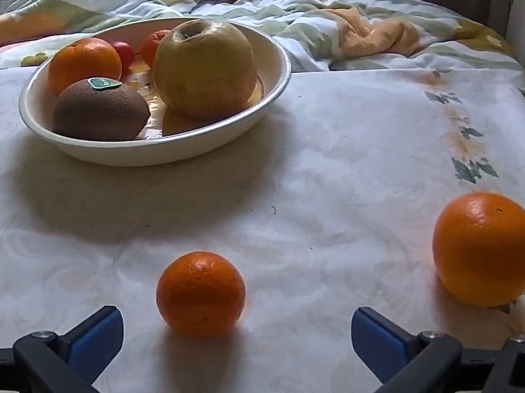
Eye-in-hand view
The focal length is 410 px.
Q1. Tell me if the small orange at (200, 291) is wider than 0.02 metres. (Y/N)
A1. Y

Q2. So how far is the larger orange at (486, 247) from the small orange at (200, 291) in metres?
A2. 0.125 metres

Q3. What's the range from the camera to the cream bowl at (142, 150) in metres?
A3. 0.212 metres

